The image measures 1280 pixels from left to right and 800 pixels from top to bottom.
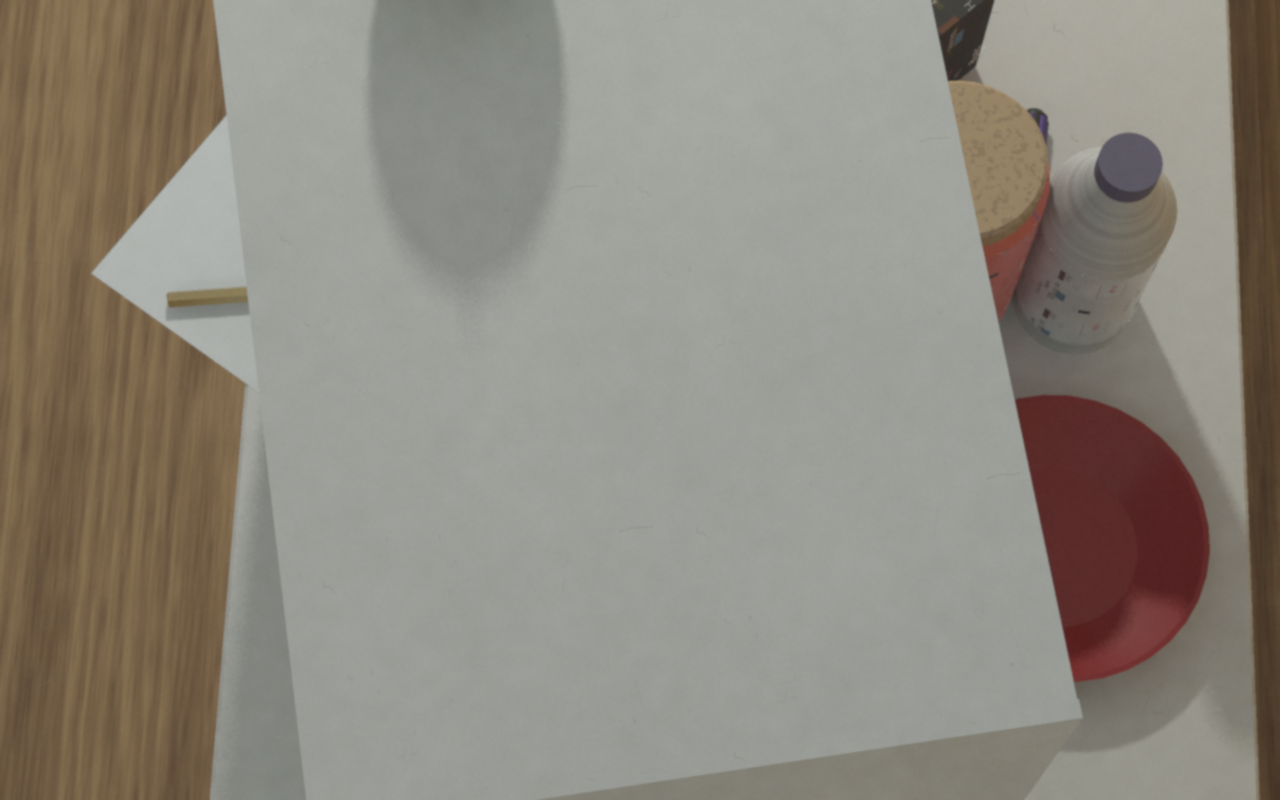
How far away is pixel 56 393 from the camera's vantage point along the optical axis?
210.9 cm

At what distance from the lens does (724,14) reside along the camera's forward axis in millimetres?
1053

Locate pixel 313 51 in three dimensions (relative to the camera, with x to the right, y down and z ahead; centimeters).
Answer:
(-12.1, -12.9, 104.6)

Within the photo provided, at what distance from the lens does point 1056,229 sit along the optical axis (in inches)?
53.34

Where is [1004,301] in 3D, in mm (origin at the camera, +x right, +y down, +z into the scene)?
(184, -50, 1429)

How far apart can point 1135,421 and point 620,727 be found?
541mm

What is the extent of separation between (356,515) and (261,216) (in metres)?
0.119

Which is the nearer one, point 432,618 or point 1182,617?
point 432,618

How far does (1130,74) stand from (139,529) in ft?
2.901

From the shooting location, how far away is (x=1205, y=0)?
5.029 ft

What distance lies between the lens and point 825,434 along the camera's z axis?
998mm

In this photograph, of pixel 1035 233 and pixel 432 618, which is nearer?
pixel 432 618

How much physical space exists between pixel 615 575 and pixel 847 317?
0.417 ft

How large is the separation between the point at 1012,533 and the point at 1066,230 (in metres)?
0.392

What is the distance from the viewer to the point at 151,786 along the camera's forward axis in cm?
201.2

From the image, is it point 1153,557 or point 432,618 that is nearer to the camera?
point 432,618

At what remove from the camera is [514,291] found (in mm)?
1015

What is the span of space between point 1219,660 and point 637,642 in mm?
528

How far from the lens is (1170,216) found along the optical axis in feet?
4.438

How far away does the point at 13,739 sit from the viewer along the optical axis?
2022 millimetres

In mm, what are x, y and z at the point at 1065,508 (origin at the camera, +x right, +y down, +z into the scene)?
(216, 55, 1432)
